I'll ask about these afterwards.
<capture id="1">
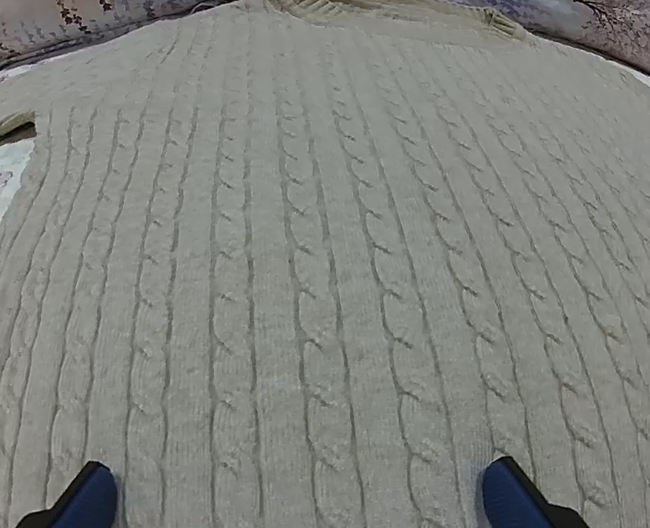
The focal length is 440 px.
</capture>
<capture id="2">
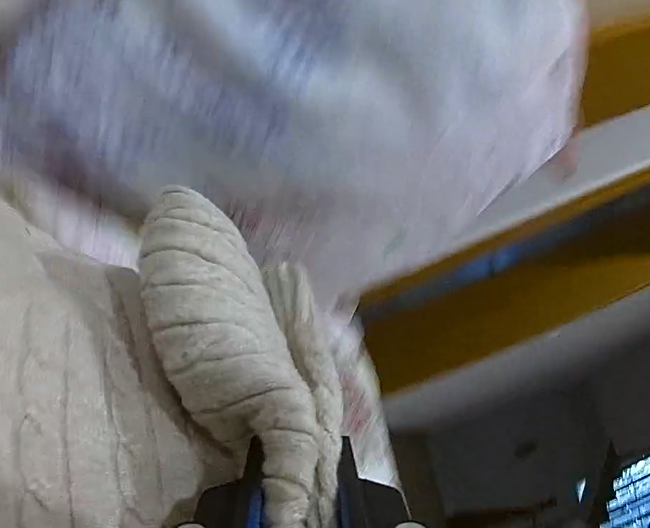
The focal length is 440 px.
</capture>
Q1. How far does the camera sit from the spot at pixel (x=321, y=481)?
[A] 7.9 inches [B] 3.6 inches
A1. B

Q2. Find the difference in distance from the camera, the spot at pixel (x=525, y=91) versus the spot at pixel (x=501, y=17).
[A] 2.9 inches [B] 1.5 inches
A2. A

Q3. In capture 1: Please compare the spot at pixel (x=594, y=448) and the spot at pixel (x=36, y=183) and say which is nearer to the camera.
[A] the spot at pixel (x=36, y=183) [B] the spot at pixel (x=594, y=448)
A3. B

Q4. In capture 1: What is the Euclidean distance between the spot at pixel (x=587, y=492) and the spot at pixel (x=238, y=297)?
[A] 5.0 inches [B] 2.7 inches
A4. A

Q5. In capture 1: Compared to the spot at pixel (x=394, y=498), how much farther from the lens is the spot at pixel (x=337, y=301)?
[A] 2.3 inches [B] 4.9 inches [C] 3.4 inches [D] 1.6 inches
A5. D

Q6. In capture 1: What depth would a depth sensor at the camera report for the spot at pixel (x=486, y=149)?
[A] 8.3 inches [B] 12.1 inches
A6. A

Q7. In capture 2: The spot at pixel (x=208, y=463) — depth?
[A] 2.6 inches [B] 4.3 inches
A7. B

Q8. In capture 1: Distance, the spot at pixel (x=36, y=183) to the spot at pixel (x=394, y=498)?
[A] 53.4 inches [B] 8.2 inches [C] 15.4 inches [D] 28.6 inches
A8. B

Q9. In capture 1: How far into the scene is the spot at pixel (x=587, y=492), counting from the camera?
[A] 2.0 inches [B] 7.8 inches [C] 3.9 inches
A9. C

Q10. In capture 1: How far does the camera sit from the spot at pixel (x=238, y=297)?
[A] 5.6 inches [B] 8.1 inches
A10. A

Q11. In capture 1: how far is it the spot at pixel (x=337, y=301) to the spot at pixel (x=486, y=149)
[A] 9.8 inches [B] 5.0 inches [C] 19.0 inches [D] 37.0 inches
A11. B

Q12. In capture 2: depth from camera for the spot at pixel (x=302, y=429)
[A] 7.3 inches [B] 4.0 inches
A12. B

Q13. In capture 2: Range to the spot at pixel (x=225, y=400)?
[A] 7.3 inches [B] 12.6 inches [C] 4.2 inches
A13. C

